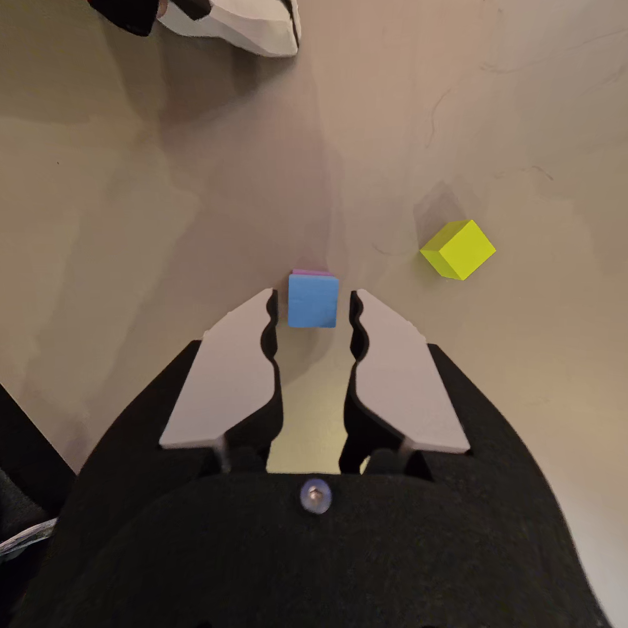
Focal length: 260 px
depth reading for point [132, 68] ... 0.144 m.
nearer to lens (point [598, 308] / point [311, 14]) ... Point [311, 14].
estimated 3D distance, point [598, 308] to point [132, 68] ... 0.344 m.
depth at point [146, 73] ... 0.145 m.
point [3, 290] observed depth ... 0.167 m.
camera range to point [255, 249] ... 0.172 m.
